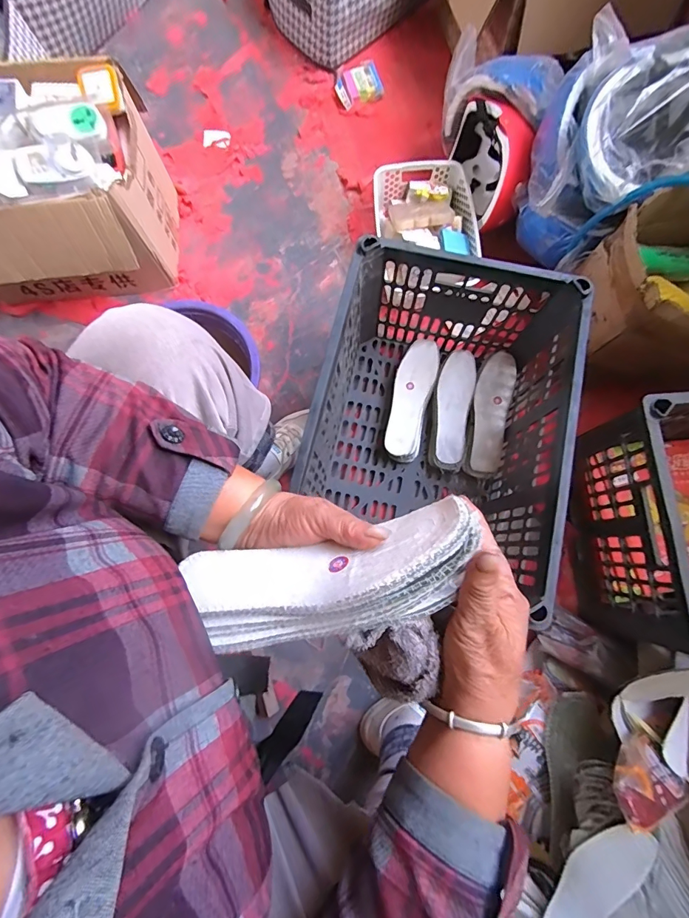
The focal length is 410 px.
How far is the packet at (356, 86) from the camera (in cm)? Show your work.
Edge pixels: (335, 95), (380, 78)
Physical size ≈ 11.7 cm
Size in pixels = √((380 - 335)² + (95 - 78)²) = 48 px
Distance = focal length × physical size / size in pixels = 410 × 11.7 / 48 = 99.9 cm
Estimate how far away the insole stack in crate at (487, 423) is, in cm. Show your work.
Edge pixels: (501, 351), (479, 479)
Physical size ≈ 24.6 cm
Size in pixels = √((501 - 479)² + (479 - 351)²) = 130 px
Distance = focal length × physical size / size in pixels = 410 × 24.6 / 130 = 77.6 cm
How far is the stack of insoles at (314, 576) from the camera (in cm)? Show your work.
Edge pixels: (194, 603), (481, 540)
Physical size ≈ 20.8 cm
Size in pixels = √((481 - 194)² + (603 - 540)²) = 294 px
Distance = focal length × physical size / size in pixels = 410 × 20.8 / 294 = 29.0 cm
